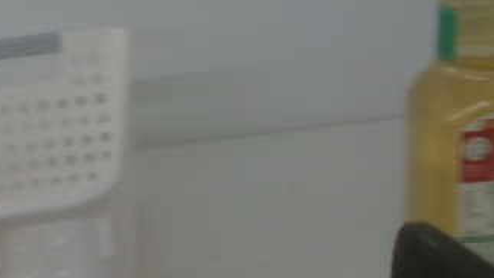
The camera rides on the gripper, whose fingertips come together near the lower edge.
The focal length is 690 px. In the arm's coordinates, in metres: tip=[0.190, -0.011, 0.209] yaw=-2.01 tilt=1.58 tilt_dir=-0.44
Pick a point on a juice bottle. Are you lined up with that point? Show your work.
Juice bottle: at (479, 116)
Spot straight below the gripper: below the picture
Gap right in the picture ≈ 0.134 m
Gap up in the picture ≈ 0.189 m
Picture right, in the arm's axes = (cos(yaw), sin(yaw)) = (cos(-2.01), sin(-2.01)) = (-0.425, -0.905)
Picture up, in the arm's axes = (-sin(yaw), cos(yaw)) = (0.905, -0.425)
Move = gap right × picture right + gap up × picture up = 0.134 × (-0.425, -0.905) + 0.189 × (0.905, -0.425) = (0.114, -0.202) m
Goal = tip + move = (0.190, -0.011) + (0.114, -0.202) = (0.304, -0.213) m
Length of the move = √(0.114² + (-0.202)²) = 0.232 m
Lined up (within 0.02 m)? 0.232 ≥ 0.02, so no
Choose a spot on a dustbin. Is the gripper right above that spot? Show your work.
Dustbin: at (38, 116)
Spot straight below the gripper: below the picture
Gap right in the picture ≈ -0.113 m
Gap up in the picture ≈ 0.402 m
Picture right, in the arm's axes = (cos(yaw), sin(yaw)) = (cos(-2.01), sin(-2.01)) = (-0.425, -0.905)
Picture up, in the arm's axes = (-sin(yaw), cos(yaw)) = (0.905, -0.425)
Move = gap right × picture right + gap up × picture up = -0.113 × (-0.425, -0.905) + 0.402 × (0.905, -0.425) = (0.412, -0.069) m
Goal = tip + move = (0.190, -0.011) + (0.412, -0.069) = (0.602, -0.080) m
Length of the move = √(0.412² + (-0.069)²) = 0.418 m
Lined up (within 0.02 m)? 0.418 ≥ 0.02, so no
